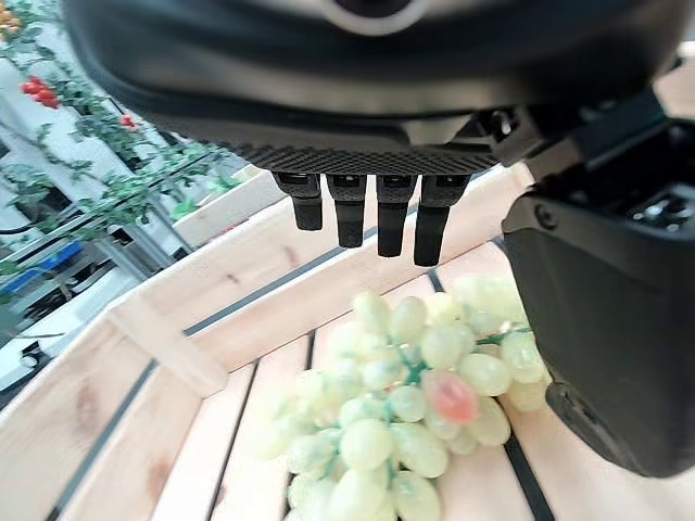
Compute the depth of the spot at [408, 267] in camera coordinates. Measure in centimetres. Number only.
32.5
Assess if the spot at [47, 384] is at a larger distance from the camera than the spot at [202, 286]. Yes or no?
no
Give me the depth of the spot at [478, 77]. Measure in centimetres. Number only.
4.6
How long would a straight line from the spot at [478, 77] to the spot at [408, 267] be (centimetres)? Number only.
28.1
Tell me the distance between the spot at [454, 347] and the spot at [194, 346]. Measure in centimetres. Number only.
28.2
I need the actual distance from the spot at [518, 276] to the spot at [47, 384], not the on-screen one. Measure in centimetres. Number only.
32.8
